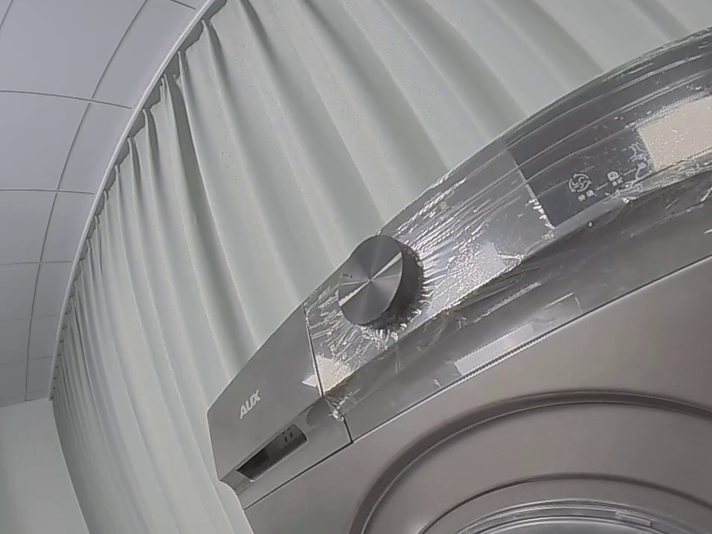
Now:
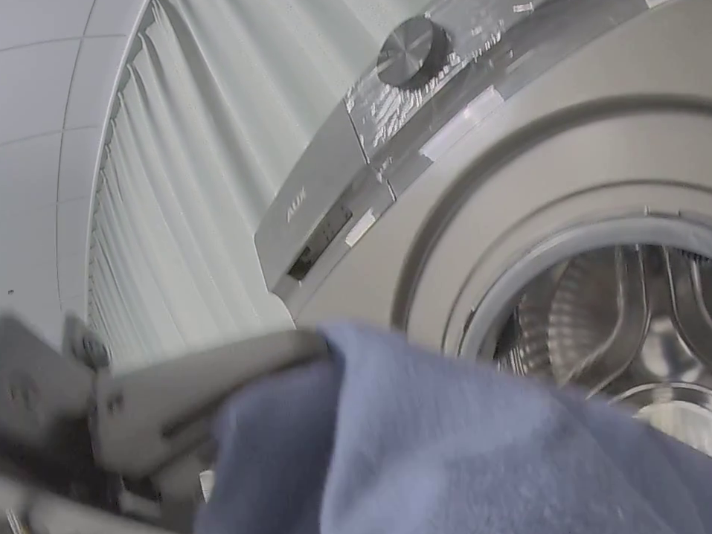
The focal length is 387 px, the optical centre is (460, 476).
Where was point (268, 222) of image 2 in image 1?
[220, 411]
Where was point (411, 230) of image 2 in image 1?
[366, 476]
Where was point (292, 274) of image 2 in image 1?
[243, 471]
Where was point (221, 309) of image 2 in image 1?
[182, 416]
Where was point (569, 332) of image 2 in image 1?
hidden
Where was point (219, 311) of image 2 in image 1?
[180, 419]
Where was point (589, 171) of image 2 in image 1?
[559, 459]
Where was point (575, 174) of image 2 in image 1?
[544, 459]
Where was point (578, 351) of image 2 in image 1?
out of view
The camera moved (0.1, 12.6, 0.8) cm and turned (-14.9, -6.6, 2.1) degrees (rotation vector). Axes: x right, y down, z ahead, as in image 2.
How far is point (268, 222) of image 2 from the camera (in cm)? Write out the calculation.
In image 1: (220, 411)
Lens distortion: too large to triangulate
Depth: about 36.2 cm
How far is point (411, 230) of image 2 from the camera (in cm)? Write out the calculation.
In image 1: (366, 476)
Lens distortion: too large to triangulate
Depth: about 28.1 cm
